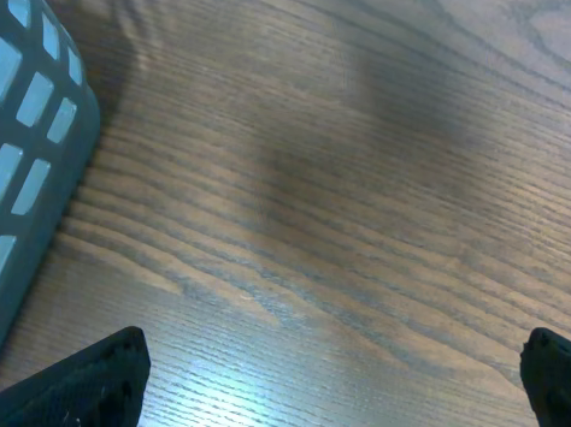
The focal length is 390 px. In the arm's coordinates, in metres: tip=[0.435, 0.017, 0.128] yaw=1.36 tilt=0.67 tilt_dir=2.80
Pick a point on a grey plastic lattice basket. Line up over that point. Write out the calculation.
Grey plastic lattice basket: pixel (22, 107)
Going straight down, the gripper lands at: (307, 315)
Error right in the picture ≈ -0.120 m
Error up in the picture ≈ 0.084 m
Picture right, in the arm's axes = (cos(yaw), sin(yaw)) = (cos(1.36), sin(1.36)) = (0.209, 0.978)
Picture up, in the arm's axes = (-sin(yaw), cos(yaw)) = (-0.978, 0.209)
Move = error right · picture right + error up · picture up = -0.120 · (0.209, 0.978) + 0.084 · (-0.978, 0.209) = (-0.107, -0.100) m
Goal = tip + move = (0.435, 0.017) + (-0.107, -0.100) = (0.328, -0.083) m
Length of the move = √((-0.107)² + (-0.100)²) = 0.146 m
Already lined up (within 0.02 m)? 0.146 ≥ 0.02, so no
